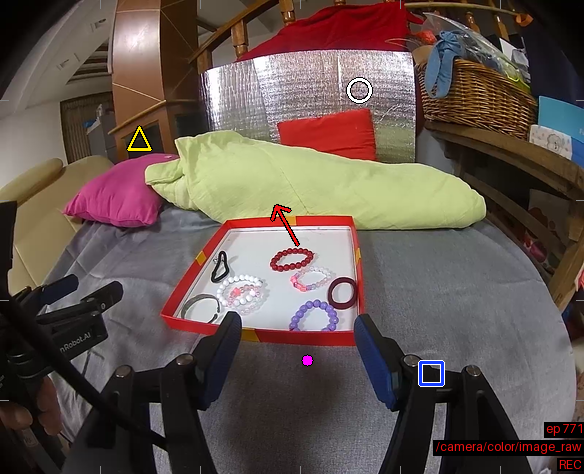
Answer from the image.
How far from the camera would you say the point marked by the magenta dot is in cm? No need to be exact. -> 23
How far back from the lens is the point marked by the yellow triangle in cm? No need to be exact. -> 80
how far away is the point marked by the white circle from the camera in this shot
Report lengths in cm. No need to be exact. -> 74
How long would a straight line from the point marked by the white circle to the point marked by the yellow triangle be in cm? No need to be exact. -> 106
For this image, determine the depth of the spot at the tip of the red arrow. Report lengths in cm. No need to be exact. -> 47
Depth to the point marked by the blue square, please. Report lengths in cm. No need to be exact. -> 6
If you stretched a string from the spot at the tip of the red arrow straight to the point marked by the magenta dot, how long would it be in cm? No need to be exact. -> 34
